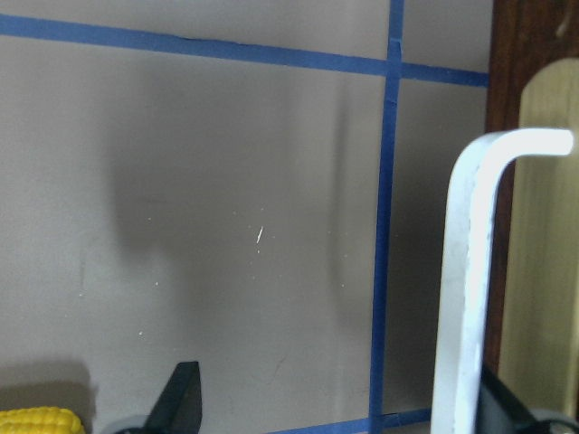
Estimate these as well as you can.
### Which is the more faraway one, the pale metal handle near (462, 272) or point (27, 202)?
point (27, 202)

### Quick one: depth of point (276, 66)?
approximately 24.5 centimeters

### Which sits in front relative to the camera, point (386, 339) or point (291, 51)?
point (291, 51)

